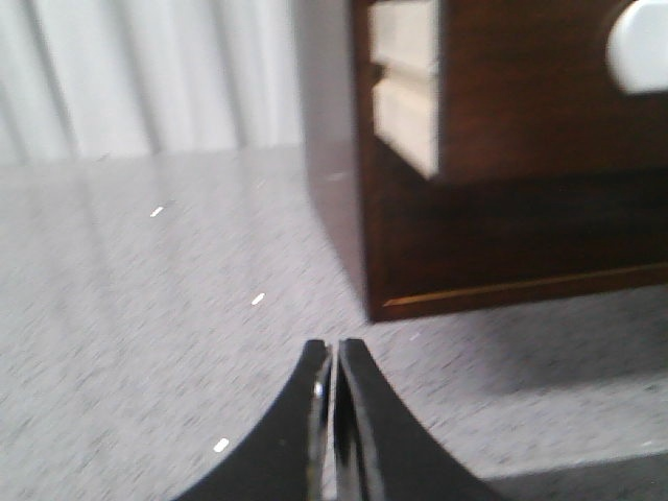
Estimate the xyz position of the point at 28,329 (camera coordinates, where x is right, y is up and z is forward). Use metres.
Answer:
(-0.196, -0.064, 0.334)

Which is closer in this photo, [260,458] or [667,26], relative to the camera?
[260,458]

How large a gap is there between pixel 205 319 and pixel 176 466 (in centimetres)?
11.6

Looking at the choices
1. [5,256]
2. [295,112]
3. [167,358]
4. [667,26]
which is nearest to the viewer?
[667,26]

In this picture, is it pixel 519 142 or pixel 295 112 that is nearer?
pixel 519 142

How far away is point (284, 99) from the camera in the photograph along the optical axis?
2.612ft

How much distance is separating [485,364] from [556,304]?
0.250 ft

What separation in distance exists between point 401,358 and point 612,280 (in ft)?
0.471

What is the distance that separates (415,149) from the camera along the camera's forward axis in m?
0.197

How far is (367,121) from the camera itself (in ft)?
0.845

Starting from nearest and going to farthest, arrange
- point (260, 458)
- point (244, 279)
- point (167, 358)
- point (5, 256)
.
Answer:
point (260, 458), point (167, 358), point (244, 279), point (5, 256)

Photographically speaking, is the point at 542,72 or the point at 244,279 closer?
the point at 542,72

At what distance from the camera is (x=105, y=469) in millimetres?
222

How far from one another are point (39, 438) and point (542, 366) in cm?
24.4

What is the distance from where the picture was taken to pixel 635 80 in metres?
0.169

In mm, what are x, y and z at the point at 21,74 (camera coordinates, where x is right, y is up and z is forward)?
(-441, 219, 732)

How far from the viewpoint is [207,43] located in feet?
2.424

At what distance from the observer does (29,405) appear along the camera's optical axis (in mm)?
263

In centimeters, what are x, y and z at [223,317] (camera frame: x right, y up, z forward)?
(-7.0, -5.6, 32.8)

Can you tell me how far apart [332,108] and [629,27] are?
0.177 meters

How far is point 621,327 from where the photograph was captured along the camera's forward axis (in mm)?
285

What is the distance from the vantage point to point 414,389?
25.1 centimetres

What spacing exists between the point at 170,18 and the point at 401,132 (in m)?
0.617
